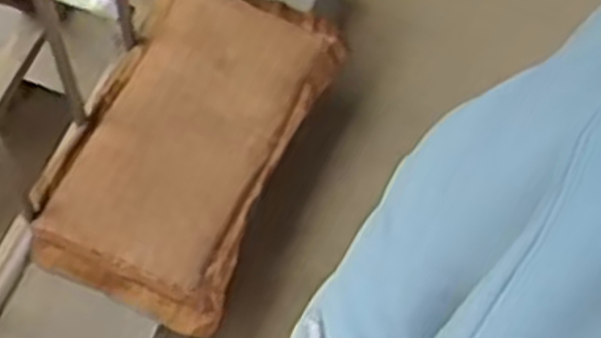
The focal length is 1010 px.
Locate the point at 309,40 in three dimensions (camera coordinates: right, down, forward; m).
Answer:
(0.012, -0.176, 1.382)

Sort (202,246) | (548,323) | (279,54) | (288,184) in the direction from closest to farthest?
(548,323), (202,246), (279,54), (288,184)

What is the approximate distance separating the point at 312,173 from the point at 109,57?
379 mm

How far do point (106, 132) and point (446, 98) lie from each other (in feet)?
2.242

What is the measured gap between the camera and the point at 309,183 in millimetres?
1579

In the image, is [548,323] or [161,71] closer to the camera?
[548,323]

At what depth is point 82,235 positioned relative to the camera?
121.9cm

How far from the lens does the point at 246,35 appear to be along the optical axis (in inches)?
53.32

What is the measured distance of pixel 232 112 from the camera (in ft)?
4.339

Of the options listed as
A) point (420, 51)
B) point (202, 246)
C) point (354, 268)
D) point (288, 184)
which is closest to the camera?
point (354, 268)

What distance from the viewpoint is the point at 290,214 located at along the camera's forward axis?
61.31 inches

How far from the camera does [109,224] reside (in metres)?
1.224

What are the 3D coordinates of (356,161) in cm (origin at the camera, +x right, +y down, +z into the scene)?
(8.8, -1.2, 160.1)

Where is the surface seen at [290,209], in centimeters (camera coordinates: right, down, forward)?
(-1.6, 6.3, 156.1)

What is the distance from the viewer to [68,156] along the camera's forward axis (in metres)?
1.293

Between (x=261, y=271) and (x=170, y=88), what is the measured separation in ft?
1.097

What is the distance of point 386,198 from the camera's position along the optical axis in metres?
0.500

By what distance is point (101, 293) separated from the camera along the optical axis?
124.5 centimetres

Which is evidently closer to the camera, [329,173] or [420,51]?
[329,173]

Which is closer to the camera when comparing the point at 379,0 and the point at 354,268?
the point at 354,268

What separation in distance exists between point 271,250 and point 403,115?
331mm

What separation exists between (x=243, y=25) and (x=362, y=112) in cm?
34.6

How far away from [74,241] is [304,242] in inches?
16.65
